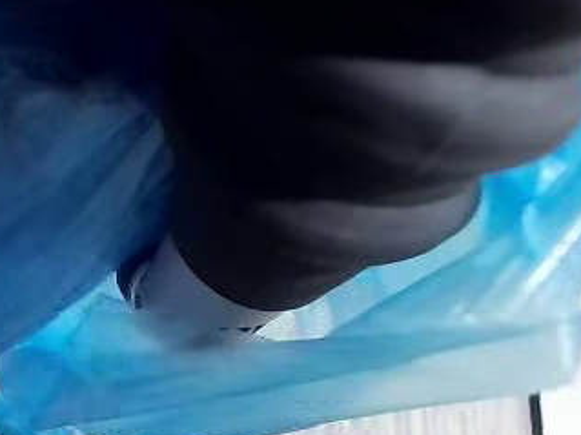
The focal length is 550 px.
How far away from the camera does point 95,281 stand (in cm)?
11.0

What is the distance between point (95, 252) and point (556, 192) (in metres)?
0.11

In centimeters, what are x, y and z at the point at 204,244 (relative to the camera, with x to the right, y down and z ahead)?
(-1.4, 0.4, 8.9)

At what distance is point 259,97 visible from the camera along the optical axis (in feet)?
0.21

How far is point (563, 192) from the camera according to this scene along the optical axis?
0.14 m

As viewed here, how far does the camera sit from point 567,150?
142 millimetres

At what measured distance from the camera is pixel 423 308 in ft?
0.45

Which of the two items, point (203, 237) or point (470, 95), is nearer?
point (470, 95)

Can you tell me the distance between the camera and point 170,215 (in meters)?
0.09

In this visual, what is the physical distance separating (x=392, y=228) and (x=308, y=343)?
6.0 cm

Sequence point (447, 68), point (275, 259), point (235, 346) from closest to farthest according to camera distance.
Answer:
point (447, 68) → point (275, 259) → point (235, 346)

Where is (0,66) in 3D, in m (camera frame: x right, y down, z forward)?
(-0.052, -0.028, 0.094)

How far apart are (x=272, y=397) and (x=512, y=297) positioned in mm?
61

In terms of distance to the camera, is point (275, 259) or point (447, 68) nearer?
point (447, 68)

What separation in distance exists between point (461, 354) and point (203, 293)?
6.4 centimetres

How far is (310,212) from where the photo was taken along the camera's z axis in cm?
7.6

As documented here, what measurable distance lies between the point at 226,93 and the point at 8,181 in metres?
0.06

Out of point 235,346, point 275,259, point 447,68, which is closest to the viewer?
point 447,68

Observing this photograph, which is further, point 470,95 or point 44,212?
point 44,212

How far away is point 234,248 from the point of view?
8.6 cm

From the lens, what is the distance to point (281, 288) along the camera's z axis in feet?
0.31

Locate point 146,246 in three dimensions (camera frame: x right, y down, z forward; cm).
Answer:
(-3.0, 0.6, 11.0)

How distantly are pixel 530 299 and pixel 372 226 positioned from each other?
76mm
